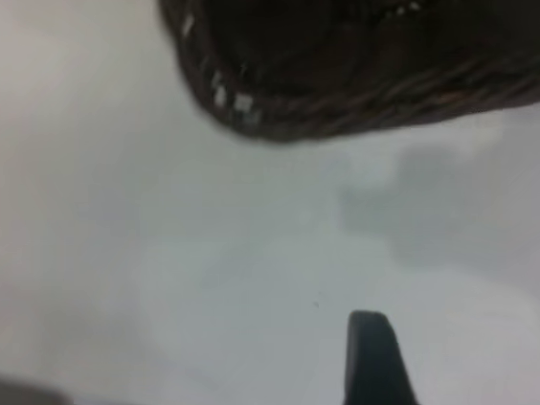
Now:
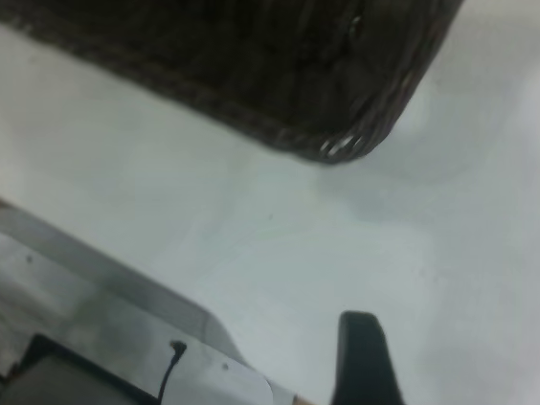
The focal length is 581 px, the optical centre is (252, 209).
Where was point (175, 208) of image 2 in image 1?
[201, 319]
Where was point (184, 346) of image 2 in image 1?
out of view
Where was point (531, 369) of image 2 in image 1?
out of view
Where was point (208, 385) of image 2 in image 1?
out of view
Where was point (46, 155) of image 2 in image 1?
[40, 308]
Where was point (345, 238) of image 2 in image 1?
[424, 287]
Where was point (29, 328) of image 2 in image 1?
out of view
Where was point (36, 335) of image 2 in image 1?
out of view
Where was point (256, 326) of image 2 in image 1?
out of view
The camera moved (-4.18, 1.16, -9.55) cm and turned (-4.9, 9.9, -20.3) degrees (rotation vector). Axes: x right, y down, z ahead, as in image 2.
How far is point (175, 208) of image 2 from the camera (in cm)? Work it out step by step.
Match in image 1: (201, 319)
Lens distortion: small
Corrected for the turn = (201, 319) rotated by (4.9, -9.9, 20.3) degrees = (73, 229)
Disparity in x = 73 - 175 = -102 px
Pixels from centre = 73 - 252 = -179 px
Depth = (focal length · move right - pixels from centre · move ahead) / disparity = (581 · (-4.18) - (-179) · (-9.55)) / (-102) = (-2428.58 - 1709.45) / (-102) = -4138.03 / (-102) = 40.6 cm
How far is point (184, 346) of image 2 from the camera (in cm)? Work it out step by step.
Match in image 1: out of view, so can't triangulate
Depth ≈ 61.1 cm
